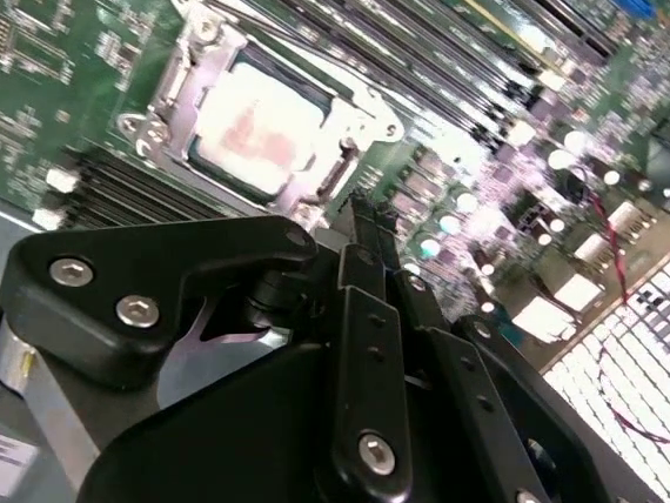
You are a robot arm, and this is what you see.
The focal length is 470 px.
Q1. Give the depth of the surface at (533, 316) relative to the camera. (in millimetres) No need to be exact.
A1. 208 millimetres

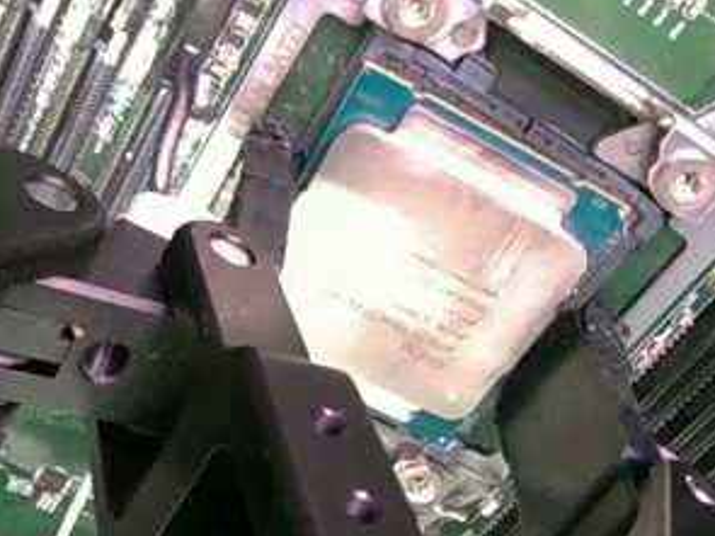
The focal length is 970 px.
Q2. Give the depth of the cpu at pixel (437, 251) relative to the camera. (in millimetres) No need to be exact.
A2. 144 millimetres

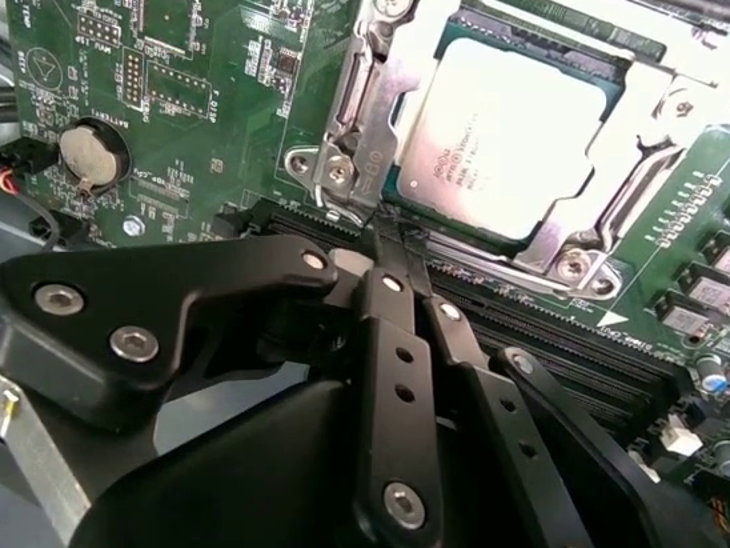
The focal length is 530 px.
Q3. Give the depth of the coin battery at pixel (93, 155) relative to the camera. (in millimetres) No need to be exact.
A3. 163 millimetres

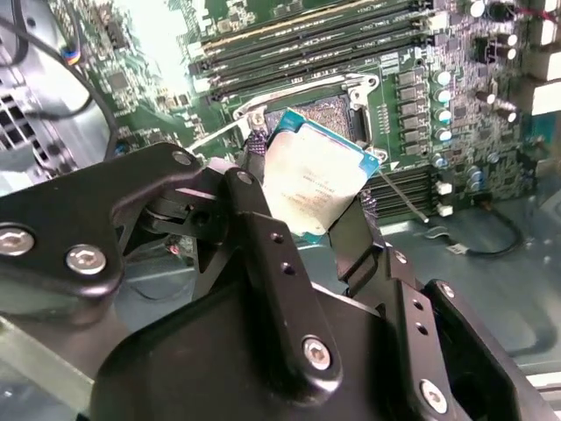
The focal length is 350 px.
Q4. Give the depth of the cpu at pixel (310, 179) relative to the camera. (in millimetres) No need to be exact.
A4. 144 millimetres

